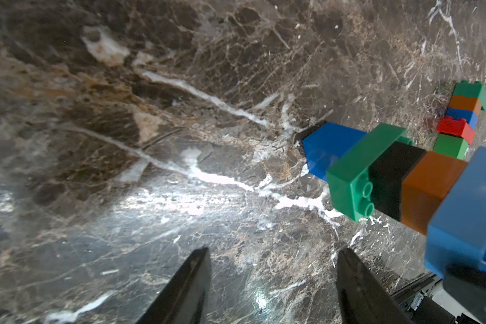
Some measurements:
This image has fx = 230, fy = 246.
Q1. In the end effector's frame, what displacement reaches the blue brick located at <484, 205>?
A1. Right by 9.2cm; up by 1.6cm; forward by 1.3cm.

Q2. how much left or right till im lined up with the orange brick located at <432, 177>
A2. Right by 8.4cm.

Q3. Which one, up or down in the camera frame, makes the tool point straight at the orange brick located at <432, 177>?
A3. Up.

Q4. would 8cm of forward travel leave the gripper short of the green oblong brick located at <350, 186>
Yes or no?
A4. No.

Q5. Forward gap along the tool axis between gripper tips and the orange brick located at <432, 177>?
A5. 3.5cm.

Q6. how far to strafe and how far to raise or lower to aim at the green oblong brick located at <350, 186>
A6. Right by 4.6cm; up by 0.1cm.

